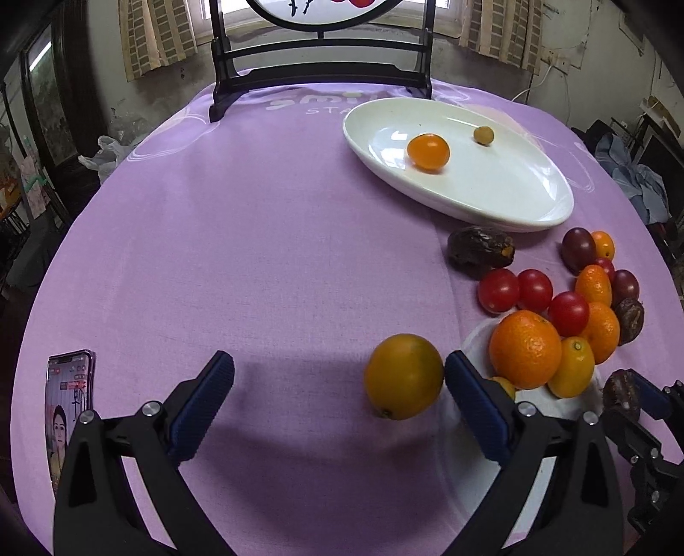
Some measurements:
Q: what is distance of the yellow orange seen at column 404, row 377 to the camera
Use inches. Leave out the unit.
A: 3.9
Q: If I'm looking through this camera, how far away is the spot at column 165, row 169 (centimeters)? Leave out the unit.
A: 24.0
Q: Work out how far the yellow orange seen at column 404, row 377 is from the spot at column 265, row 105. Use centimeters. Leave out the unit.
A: 42.2
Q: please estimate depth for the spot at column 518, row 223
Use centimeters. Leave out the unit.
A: 14.7
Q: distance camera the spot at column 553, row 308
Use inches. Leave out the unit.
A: 4.9
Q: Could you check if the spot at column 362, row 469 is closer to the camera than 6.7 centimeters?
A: No.
